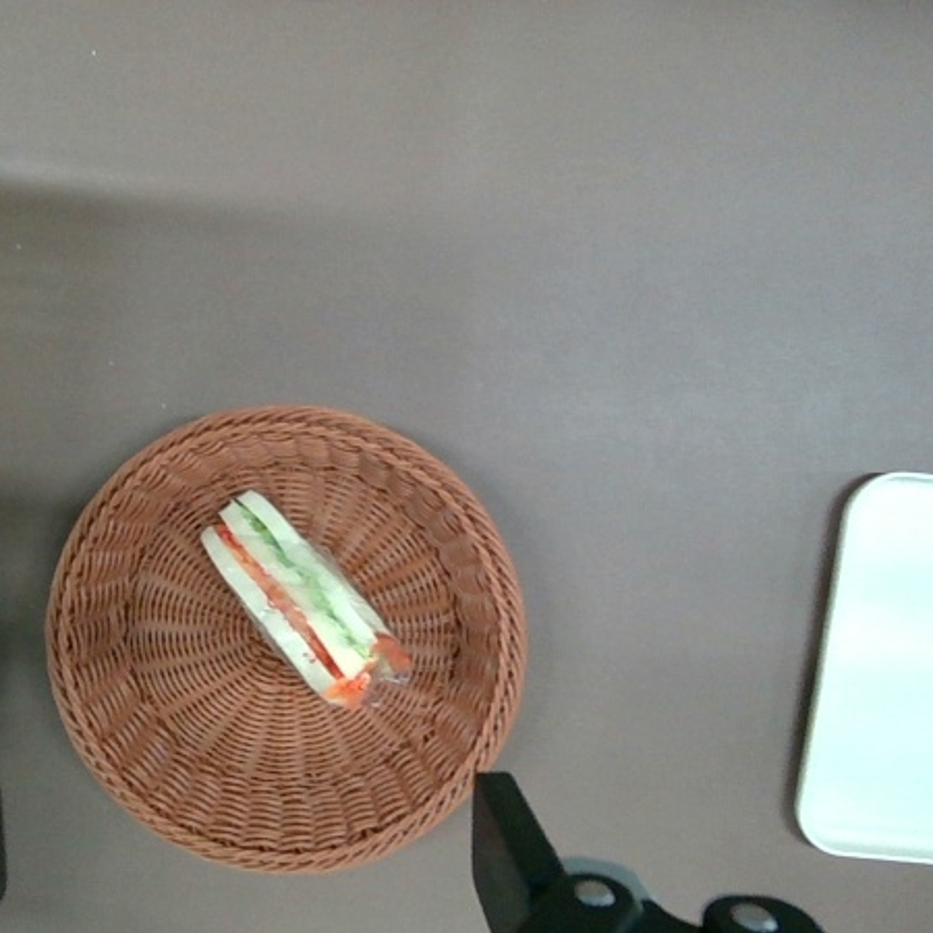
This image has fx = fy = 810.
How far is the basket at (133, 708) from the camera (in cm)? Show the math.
Actual span ≈ 29.4 cm
Opposite edges: (46, 639), (525, 639)
Span in the image = 525 − 46 = 479 px
Depth = focal length × actual span / span in the image = 810 × 29.4 / 479 = 49.7 cm
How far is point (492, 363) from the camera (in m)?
0.527
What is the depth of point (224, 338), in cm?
52.7
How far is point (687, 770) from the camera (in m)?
0.554
